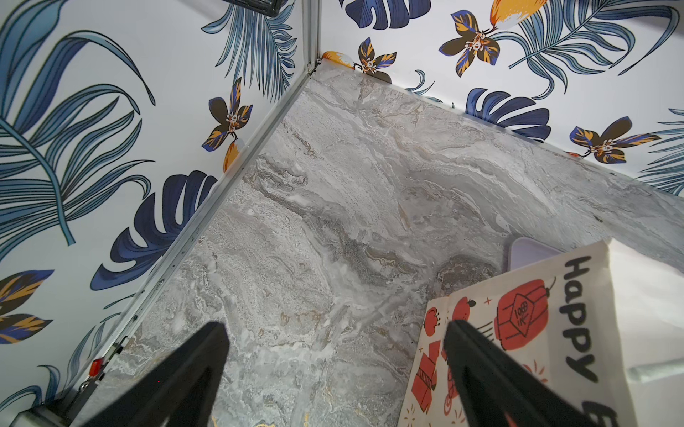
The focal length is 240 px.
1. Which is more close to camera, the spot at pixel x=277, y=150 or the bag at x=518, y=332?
bag at x=518, y=332
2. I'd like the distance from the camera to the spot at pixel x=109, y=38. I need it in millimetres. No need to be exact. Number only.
220
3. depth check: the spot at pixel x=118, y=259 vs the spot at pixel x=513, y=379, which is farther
spot at pixel x=118, y=259
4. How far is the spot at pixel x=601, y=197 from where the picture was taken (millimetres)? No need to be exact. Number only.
478
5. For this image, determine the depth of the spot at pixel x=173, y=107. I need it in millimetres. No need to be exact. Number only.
312
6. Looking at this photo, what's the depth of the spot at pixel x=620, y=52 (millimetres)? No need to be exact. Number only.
389
